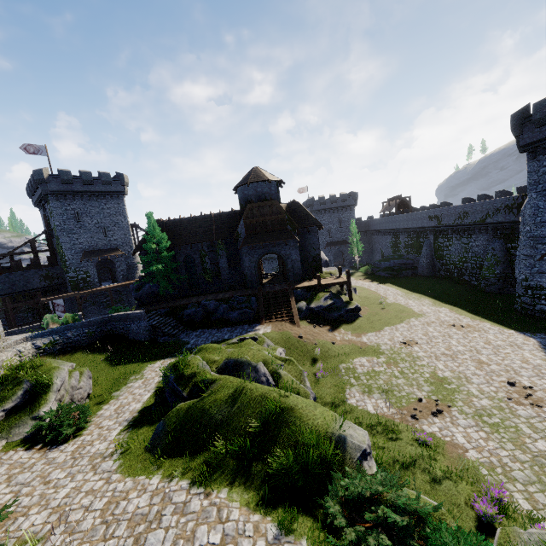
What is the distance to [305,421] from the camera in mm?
8797

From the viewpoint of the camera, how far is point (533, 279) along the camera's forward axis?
907 inches

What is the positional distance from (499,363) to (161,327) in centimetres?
2463

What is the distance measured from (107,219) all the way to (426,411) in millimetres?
47164

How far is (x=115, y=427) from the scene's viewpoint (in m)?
11.2

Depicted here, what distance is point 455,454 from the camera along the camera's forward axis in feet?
35.2

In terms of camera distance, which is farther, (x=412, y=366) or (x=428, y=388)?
(x=412, y=366)

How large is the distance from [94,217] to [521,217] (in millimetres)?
52103

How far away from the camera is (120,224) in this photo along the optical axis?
145 feet

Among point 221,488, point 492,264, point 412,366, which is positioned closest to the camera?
point 221,488

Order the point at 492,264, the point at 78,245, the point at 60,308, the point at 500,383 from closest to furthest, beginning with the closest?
1. the point at 500,383
2. the point at 492,264
3. the point at 60,308
4. the point at 78,245

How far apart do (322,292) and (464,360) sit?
12.6 meters

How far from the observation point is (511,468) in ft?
32.2

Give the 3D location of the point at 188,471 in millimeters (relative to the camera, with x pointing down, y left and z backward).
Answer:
(5949, 2520, -8188)

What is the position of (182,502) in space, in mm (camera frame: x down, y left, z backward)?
(5955, 2331, -7070)

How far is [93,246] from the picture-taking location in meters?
41.5

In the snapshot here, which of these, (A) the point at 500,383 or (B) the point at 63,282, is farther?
(B) the point at 63,282

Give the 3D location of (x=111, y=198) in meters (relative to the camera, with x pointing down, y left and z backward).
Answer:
(-11.79, 25.54, -43.12)

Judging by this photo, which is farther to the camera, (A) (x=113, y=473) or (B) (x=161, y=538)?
(A) (x=113, y=473)

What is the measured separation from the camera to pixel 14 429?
35.7ft

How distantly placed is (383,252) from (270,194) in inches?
1537

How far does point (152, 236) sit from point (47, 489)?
24682 millimetres

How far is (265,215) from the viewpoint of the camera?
2897cm
